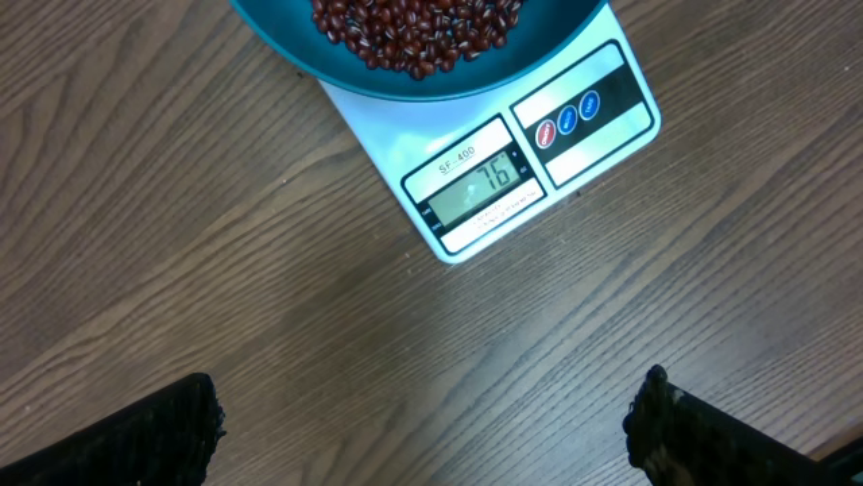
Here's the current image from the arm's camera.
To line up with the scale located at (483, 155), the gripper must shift right.
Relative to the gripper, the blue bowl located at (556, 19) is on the right.
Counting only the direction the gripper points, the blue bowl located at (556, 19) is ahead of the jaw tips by 0.141 meters.
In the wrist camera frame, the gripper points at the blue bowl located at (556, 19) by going up.
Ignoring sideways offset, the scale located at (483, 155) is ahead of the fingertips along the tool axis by 0.174 meters.
